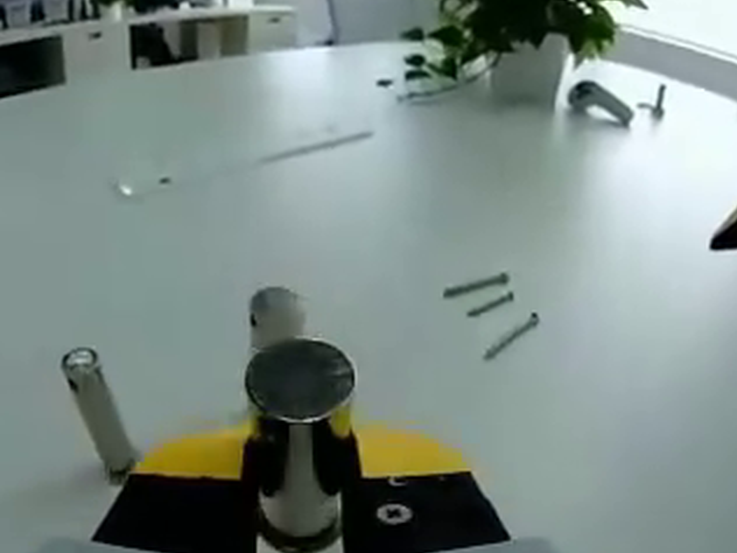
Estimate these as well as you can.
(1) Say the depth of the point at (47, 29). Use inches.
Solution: approximately 80.0in
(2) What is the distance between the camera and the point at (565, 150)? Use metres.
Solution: approximately 0.576m
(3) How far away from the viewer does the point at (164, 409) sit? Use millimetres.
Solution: approximately 208mm
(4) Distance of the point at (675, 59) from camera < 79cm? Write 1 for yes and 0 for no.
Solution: 0
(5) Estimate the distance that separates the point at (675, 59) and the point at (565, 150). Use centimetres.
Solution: approximately 192.5cm
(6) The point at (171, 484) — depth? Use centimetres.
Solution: approximately 7.9cm
